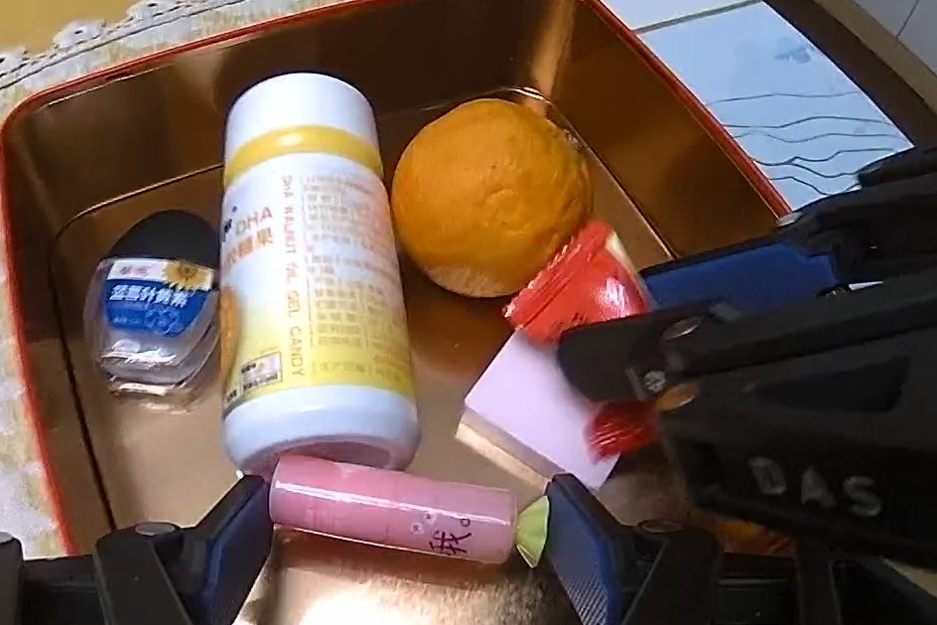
If this photo were mirrored side-to-side, on which side of centre would the red-rimmed gold tin tray at (97, 152) be: left or right?
Answer:
Right
Where, right or left, would the red-rimmed gold tin tray at (97, 152) be in a left-right mirrored copy of the picture?
Answer:
Right
